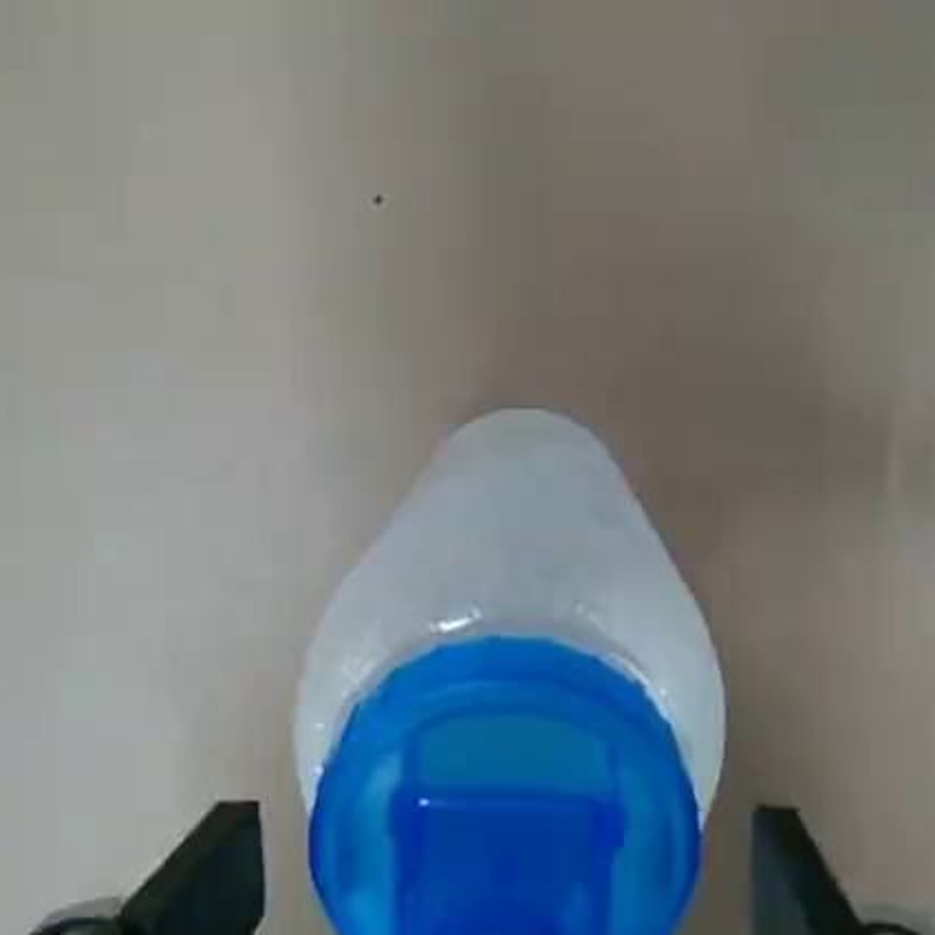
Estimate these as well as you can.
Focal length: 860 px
Q: tool tip to the blue-capped bottle near [503, 642], distance please
Answer in mm. A rough figure will do. Reply in plain English.
A: Around 41 mm to the blue-capped bottle near [503, 642].
